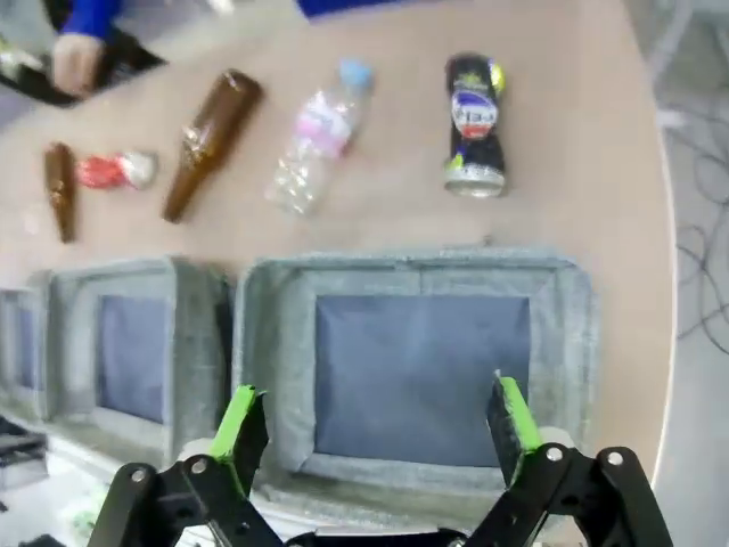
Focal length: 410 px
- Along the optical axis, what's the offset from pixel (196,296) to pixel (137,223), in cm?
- Subtracting the depth of pixel (196,296) from that of pixel (137,223) gives 12.2 centimetres.
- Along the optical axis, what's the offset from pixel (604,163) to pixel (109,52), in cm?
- Subtracting the depth of pixel (604,163) from that of pixel (109,52) gives 58.6 centimetres.
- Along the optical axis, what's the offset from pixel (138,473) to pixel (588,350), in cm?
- Subtracting the depth of pixel (138,473) from that of pixel (588,350) gives 18.3 centimetres.
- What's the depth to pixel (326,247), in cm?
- From the viewpoint of this photo, pixel (326,247) is 41.8 centimetres away.
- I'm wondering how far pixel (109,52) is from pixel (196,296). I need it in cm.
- The segment joining pixel (196,296) and pixel (109,52) has a length of 106.3 centimetres.
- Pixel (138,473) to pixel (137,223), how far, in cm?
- Measured in 3D, the distance from pixel (138,473) to pixel (137,223) is 51.0 centimetres.
